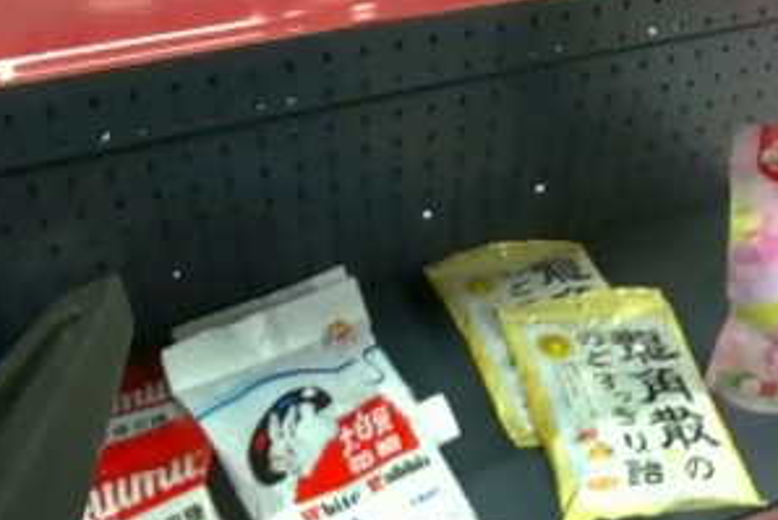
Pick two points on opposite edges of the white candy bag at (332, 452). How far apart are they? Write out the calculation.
Real span ~ 12.3 cm
Edge pixels: (243, 503), (416, 406)
Span in the image = sqrt((416 - 243)**2 + (503 - 406)**2) = 198 px
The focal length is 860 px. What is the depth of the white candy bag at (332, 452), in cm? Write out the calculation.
Depth = focal length * real span / span in the image = 860 * 12.3 / 198 = 53.4 cm
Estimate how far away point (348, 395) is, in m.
0.55
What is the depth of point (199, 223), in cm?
59.4
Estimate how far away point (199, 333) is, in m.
0.60
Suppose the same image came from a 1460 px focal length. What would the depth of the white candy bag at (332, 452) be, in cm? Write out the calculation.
Depth = focal length * real span / span in the image = 1460 * 12.3 / 198 = 90.7 cm
